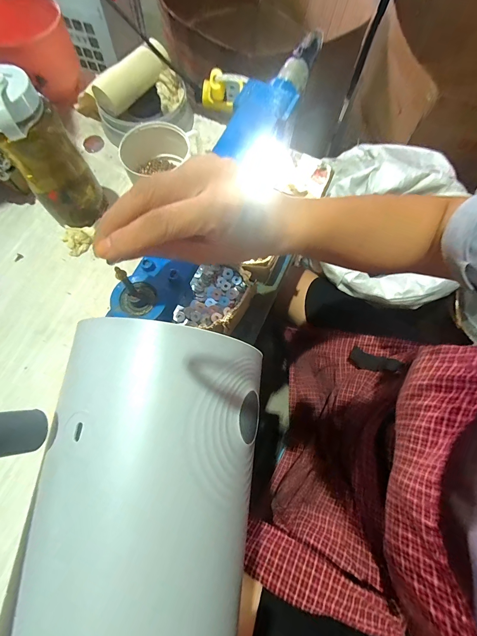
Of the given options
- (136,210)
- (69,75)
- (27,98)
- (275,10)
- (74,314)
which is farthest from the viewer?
(275,10)

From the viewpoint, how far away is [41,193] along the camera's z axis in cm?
43.5

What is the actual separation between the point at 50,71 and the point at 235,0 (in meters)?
1.037

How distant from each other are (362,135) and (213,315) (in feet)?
3.812

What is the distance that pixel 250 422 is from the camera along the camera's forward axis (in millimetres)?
228

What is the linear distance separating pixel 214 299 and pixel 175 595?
12.42 inches

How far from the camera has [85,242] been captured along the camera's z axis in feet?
1.620

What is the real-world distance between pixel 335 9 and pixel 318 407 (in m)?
1.508

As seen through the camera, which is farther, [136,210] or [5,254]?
[5,254]

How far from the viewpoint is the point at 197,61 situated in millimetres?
929

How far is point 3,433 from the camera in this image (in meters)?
0.170

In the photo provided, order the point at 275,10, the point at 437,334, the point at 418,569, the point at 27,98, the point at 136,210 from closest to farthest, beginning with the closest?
1. the point at 136,210
2. the point at 418,569
3. the point at 27,98
4. the point at 437,334
5. the point at 275,10

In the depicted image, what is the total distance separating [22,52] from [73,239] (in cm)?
33.0

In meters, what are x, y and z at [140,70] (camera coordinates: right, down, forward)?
(-0.169, -0.426, 0.521)

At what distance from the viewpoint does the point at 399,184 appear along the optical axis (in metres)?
0.639

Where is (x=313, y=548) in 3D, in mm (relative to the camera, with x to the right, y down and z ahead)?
(94, 289, 379)

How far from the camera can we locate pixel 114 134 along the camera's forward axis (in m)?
0.555

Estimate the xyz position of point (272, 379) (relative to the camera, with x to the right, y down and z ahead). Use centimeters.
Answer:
(12.6, 22.8, 112.1)

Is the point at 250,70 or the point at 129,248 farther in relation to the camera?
the point at 250,70

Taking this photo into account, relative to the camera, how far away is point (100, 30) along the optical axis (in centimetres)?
126.5

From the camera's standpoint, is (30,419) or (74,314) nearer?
(30,419)

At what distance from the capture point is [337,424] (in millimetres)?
521

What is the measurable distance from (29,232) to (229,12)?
48.89 inches
